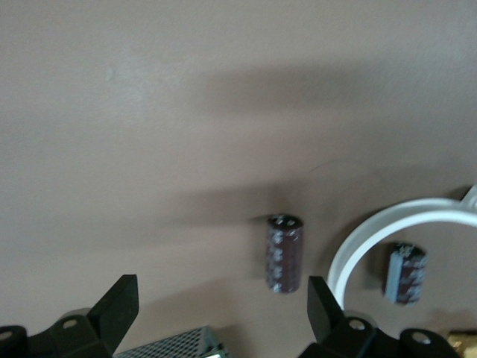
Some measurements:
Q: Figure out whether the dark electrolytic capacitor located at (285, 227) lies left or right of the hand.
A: right
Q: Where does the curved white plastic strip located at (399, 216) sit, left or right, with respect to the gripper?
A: right
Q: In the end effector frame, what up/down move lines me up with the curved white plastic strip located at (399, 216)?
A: 0.028 meters up
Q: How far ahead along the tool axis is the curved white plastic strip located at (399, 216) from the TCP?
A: 0.073 meters
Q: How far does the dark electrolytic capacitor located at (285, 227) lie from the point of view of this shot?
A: 0.231 meters
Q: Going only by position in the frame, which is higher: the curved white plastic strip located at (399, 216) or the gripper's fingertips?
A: the curved white plastic strip located at (399, 216)
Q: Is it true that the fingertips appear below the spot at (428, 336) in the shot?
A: no
